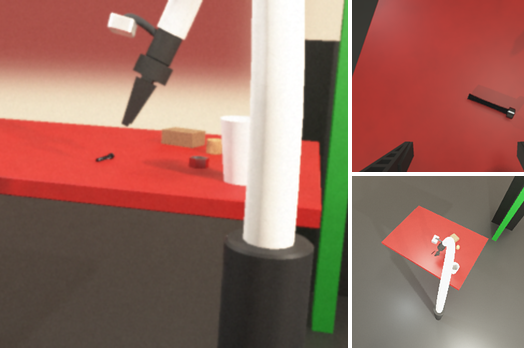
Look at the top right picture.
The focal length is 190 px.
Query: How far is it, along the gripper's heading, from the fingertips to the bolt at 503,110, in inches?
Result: 2.8 inches along the approach axis.
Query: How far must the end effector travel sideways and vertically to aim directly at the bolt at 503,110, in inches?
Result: It needs 1.7 inches to the right and 0.3 inches up.
